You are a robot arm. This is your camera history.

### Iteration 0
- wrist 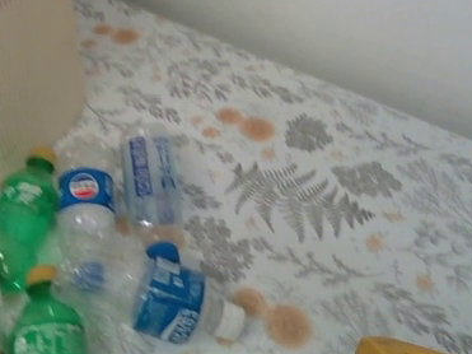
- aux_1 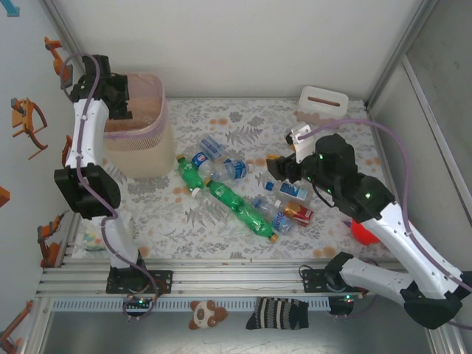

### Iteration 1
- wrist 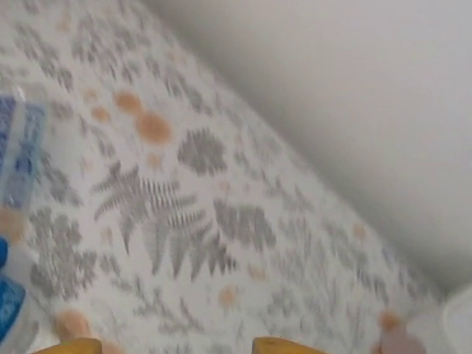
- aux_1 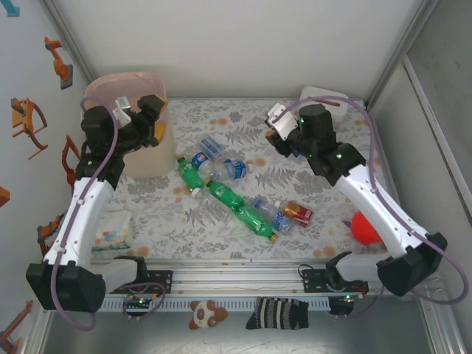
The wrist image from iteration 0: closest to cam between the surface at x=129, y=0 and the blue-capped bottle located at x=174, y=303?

blue-capped bottle located at x=174, y=303

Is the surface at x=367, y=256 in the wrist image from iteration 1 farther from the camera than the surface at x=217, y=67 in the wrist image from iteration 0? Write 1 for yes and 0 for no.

0

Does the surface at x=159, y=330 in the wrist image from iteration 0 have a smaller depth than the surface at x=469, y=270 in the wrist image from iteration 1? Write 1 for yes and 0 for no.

1

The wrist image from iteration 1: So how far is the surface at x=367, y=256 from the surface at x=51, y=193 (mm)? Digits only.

346

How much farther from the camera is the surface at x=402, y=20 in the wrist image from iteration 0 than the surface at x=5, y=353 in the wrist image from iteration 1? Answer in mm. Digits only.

319

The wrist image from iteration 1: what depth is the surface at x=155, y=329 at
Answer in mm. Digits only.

417

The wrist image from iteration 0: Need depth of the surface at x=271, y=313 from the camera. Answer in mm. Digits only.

465

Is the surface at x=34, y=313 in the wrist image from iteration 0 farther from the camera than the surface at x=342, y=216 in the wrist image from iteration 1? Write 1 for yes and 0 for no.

0

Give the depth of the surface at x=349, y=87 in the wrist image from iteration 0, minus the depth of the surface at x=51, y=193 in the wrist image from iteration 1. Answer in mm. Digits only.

295

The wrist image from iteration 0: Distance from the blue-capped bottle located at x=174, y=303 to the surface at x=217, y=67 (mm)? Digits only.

393

